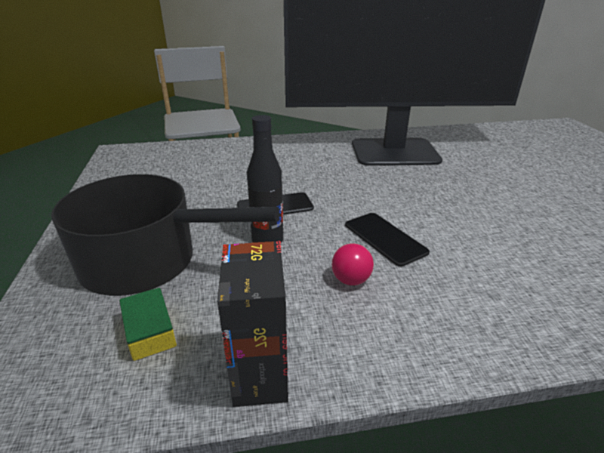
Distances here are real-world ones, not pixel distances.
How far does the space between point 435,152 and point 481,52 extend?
10.15 inches

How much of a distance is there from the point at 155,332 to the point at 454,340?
402 millimetres

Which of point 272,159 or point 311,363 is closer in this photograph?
point 311,363

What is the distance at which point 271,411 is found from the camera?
481mm

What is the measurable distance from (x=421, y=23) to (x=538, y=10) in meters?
0.27

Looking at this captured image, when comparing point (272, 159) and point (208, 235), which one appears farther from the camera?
point (208, 235)

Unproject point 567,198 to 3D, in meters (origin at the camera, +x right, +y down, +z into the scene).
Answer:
(0.585, -0.061, 0.909)

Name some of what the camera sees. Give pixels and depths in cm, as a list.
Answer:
- box (254, 322): 41.2 cm
- sponge (146, 324): 54.2 cm
- phone (387, 239): 76.1 cm
- ball (352, 264): 62.5 cm

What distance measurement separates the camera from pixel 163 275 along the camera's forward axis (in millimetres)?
659

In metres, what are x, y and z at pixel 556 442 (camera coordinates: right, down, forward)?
(0.821, 0.697, 1.333)

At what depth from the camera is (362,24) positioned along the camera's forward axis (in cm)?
94.5

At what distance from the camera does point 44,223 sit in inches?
95.32

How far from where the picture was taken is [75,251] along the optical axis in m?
0.61

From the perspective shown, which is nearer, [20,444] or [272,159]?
[20,444]

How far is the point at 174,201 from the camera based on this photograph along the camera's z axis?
75.1 cm

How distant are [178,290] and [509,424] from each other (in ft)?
4.20

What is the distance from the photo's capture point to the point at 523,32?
96.6 centimetres

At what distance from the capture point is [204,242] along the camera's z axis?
0.77 m
